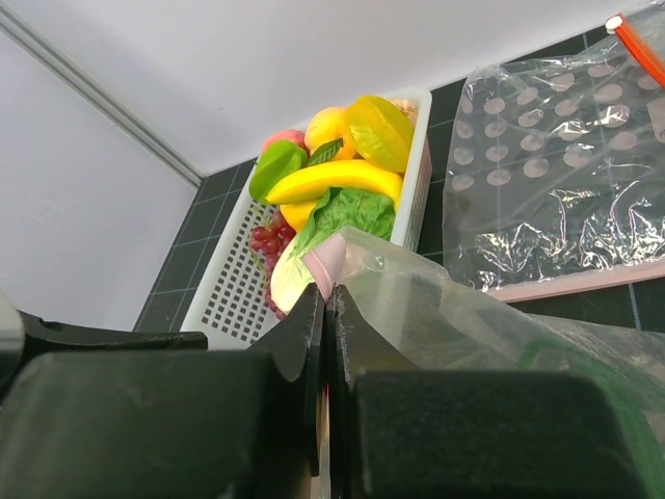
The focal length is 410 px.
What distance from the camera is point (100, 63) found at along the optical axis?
74.1 cm

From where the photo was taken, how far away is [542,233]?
393 millimetres

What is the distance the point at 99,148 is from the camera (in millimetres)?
788

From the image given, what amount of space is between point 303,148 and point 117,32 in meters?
0.44

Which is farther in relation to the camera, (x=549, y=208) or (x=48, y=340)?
(x=549, y=208)

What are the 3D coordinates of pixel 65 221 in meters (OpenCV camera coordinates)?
(-0.481, -0.048, 0.722)

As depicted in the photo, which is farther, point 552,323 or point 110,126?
point 110,126

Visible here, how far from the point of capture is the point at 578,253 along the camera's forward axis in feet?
1.20

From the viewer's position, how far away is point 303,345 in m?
0.09

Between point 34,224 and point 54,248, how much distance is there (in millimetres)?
51

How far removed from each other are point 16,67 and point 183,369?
0.91 meters

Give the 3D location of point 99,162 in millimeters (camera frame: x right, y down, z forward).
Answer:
(-457, -167, 784)

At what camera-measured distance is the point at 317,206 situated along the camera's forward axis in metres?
0.44

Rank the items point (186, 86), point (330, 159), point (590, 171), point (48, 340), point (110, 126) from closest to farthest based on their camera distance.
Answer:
point (48, 340)
point (590, 171)
point (330, 159)
point (186, 86)
point (110, 126)

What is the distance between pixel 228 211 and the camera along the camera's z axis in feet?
2.56

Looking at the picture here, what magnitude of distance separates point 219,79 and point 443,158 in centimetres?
43.3

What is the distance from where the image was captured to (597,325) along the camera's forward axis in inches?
12.87
